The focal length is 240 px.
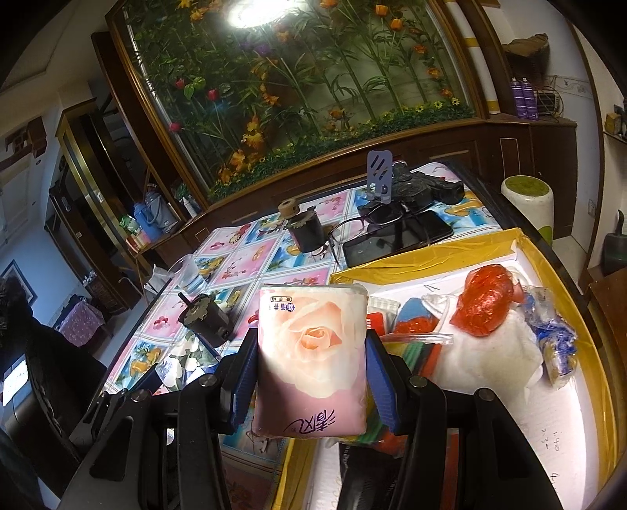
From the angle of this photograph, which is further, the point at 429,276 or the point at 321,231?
the point at 321,231

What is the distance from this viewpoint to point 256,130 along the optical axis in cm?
117.3

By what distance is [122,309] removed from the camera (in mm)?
2953

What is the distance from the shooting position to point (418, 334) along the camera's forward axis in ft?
0.549

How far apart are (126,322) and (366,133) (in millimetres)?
3530

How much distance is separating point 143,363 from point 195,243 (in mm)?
1369

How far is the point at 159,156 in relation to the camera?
4.467 ft

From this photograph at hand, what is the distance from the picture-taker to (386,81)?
2.984 feet

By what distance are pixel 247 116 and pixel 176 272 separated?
1112 mm

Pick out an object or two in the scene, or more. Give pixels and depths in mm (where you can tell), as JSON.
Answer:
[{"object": "dark tablet", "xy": [396, 239], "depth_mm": 328}, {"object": "red crinkled bag", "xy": [486, 302], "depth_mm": 124}, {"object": "box", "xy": [549, 283]}, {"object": "flowered pack", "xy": [184, 361], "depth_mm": 167}]

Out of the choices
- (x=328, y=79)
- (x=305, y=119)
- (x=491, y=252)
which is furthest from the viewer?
(x=305, y=119)

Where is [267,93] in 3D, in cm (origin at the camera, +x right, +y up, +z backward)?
(-22.4, 95.9, -102.7)

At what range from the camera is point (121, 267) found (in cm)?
277.2

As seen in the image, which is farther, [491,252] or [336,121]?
[336,121]

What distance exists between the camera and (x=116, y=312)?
3.002 metres

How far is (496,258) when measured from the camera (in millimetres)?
209

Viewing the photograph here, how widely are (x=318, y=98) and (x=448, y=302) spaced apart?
50.30 inches

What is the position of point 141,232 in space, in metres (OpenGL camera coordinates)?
(-1.458, 0.331, -1.701)
